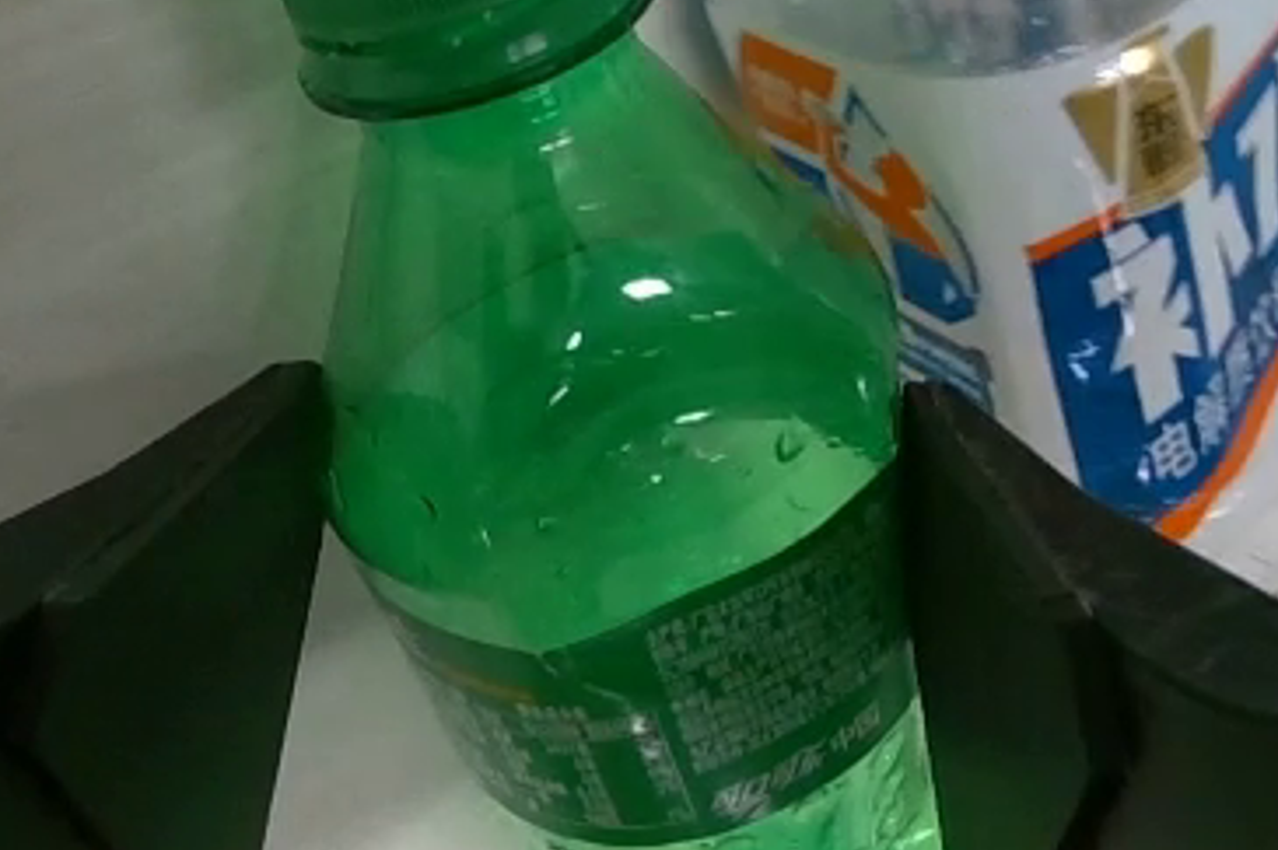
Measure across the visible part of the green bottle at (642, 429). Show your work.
Actual size ≈ 5.4 cm
Opposite edges: (331, 471), (896, 396)
Size in the image = √((896 - 331)² + (471 - 396)²) = 570 px
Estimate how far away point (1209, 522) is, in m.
0.154
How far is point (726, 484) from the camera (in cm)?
11.9
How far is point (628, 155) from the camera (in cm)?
11.8
